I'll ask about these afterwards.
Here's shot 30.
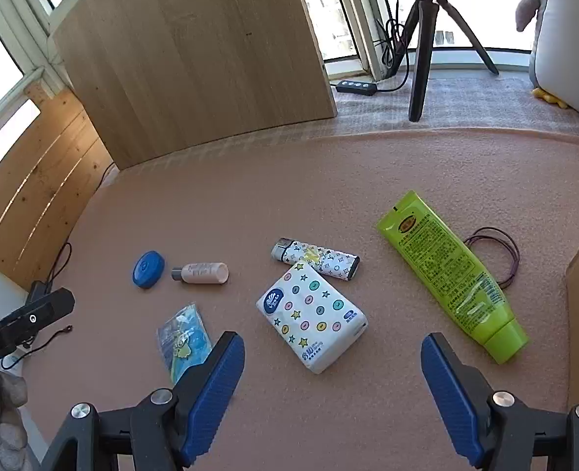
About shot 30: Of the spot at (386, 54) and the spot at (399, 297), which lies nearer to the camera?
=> The spot at (399, 297), I think.
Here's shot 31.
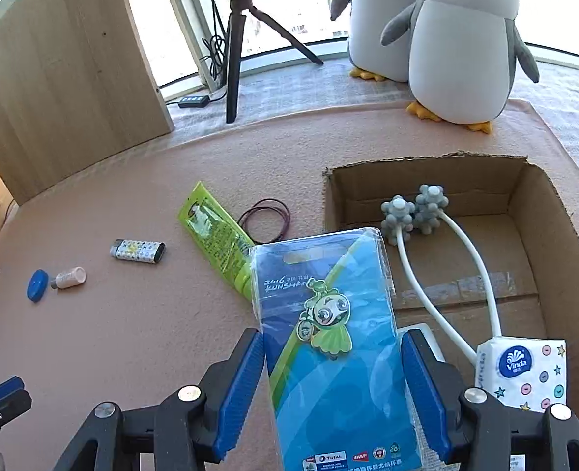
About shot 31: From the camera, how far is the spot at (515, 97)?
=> 32.0 centimetres from the camera.
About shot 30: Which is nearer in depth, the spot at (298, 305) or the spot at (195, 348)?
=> It looks like the spot at (298, 305) is nearer.
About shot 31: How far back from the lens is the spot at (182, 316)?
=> Its depth is about 25.0 centimetres.
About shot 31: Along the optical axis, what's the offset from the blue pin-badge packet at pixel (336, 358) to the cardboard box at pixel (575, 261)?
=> 2.1 centimetres behind.
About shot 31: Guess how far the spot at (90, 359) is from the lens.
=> Somewhere near 25.1 centimetres.
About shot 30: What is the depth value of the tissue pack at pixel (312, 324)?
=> Roughly 20.6 centimetres from the viewpoint.
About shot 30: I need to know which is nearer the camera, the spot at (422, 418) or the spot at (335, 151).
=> I'd say the spot at (422, 418).
